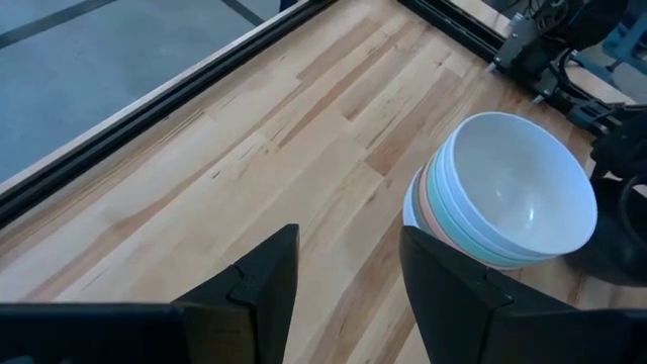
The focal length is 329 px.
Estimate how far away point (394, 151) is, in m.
0.496
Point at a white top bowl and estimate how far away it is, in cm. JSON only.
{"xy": [516, 187], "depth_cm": 35.1}
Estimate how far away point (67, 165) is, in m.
0.364
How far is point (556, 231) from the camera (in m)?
0.309
